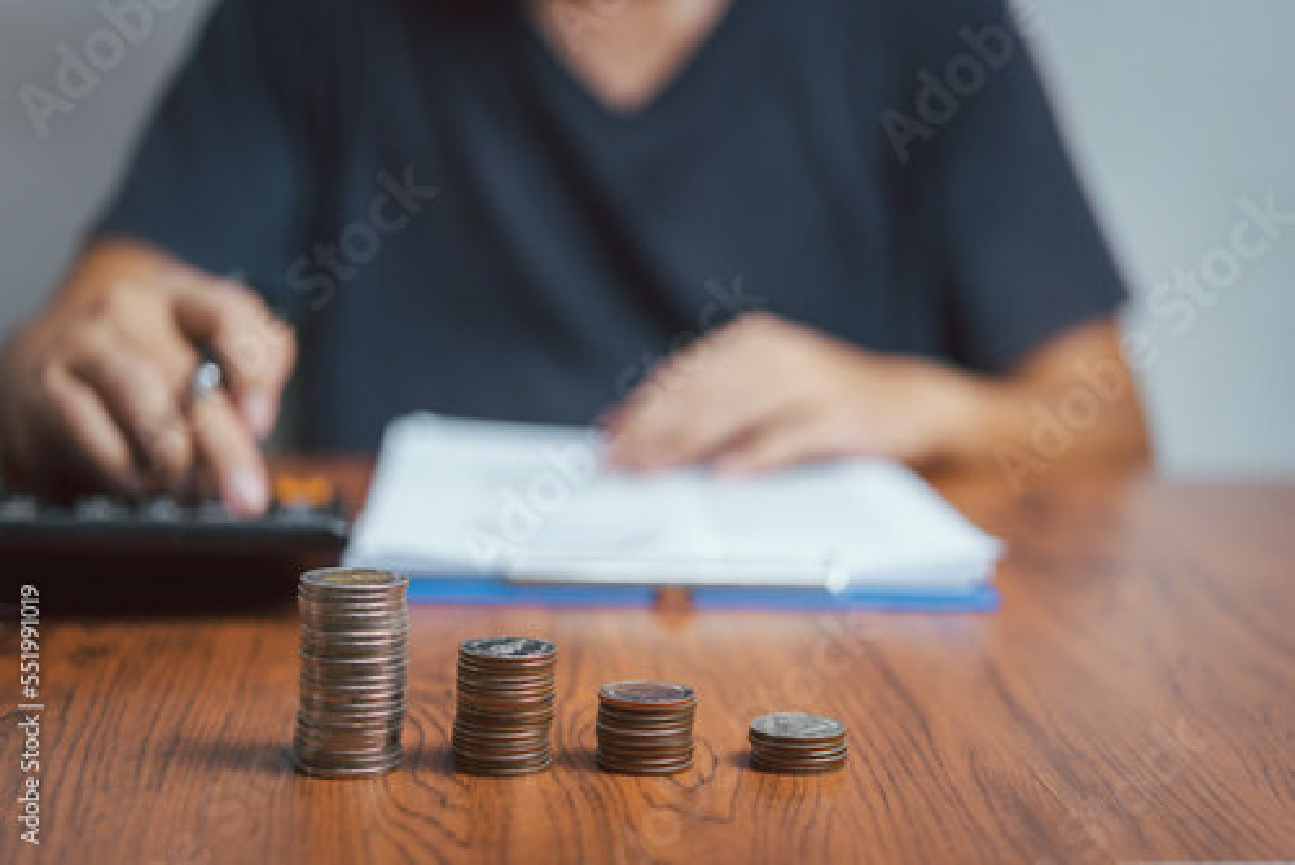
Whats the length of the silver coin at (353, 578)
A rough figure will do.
3cm
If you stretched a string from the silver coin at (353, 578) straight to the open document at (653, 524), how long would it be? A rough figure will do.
23cm
